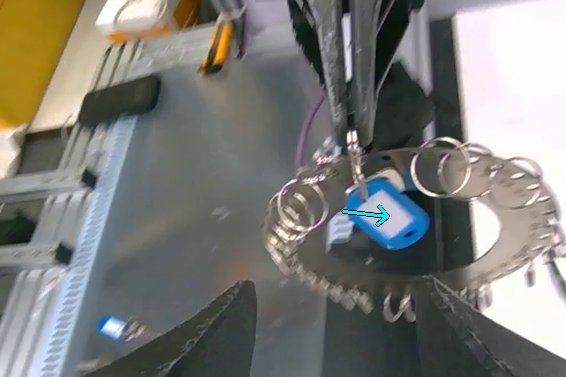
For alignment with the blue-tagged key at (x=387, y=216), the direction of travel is right.
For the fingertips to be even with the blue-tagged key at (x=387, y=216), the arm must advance 47 millimeters.
